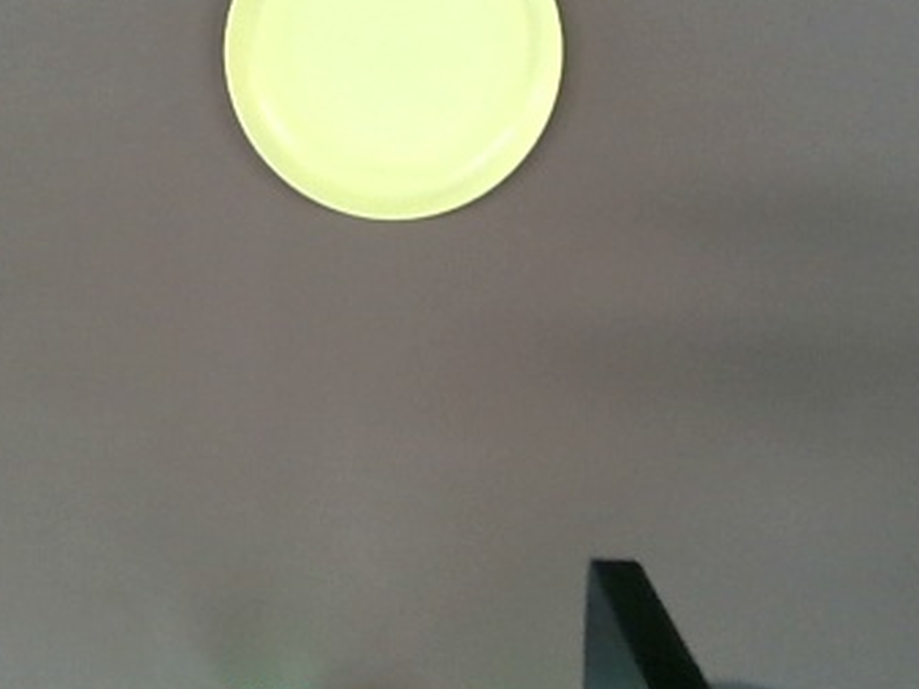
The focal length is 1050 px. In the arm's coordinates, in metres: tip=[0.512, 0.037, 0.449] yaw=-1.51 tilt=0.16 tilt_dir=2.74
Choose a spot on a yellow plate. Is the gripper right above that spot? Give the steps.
Yellow plate: at (391, 23)
Going straight down, the gripper lands at: (386, 108)
Gap right in the picture ≈ 0.003 m
Gap up in the picture ≈ 0.048 m
Picture right, in the arm's axes = (cos(yaw), sin(yaw)) = (cos(-1.51), sin(-1.51)) = (0.061, -0.998)
Picture up, in the arm's axes = (-sin(yaw), cos(yaw)) = (0.998, 0.061)
Move = gap right × picture right + gap up × picture up = 0.003 × (0.061, -0.998) + 0.048 × (0.998, 0.061) = (0.048, 0.000) m
Target = tip + move = (0.512, 0.037) + (0.048, 0.000) = (0.560, 0.037) m
Length of the move = √(0.048² + 0.000²) = 0.048 m
Lined up (within 0.02 m)? 0.048 ≥ 0.02, so no
